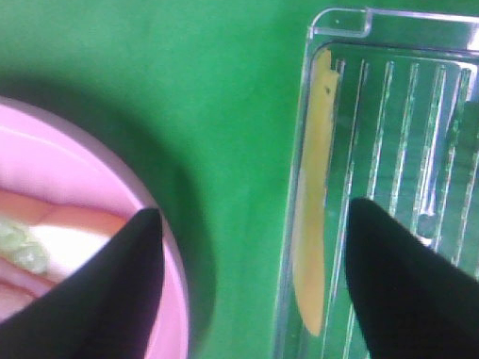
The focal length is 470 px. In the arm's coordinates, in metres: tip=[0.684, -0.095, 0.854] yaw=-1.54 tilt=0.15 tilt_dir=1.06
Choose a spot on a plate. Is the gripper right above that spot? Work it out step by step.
Plate: at (5, 142)
Spot straight below the gripper: (271, 117)
Error right in the picture ≈ -0.130 m
Error up in the picture ≈ -0.016 m
Picture right, in the arm's axes = (cos(yaw), sin(yaw)) = (cos(-1.54), sin(-1.54)) = (0.031, -1.000)
Picture up, in the arm's axes = (-sin(yaw), cos(yaw)) = (1.000, 0.031)
Move = error right × picture right + error up × picture up = -0.130 × (0.031, -1.000) + (-0.016) × (1.000, 0.031) = (-0.020, 0.130) m
Goal = tip + move = (0.684, -0.095) + (-0.020, 0.130) = (0.664, 0.035) m
Distance to move = √((-0.020)² + 0.130²) = 0.132 m
Lined up (within 0.02 m)? 0.132 ≥ 0.02, so no
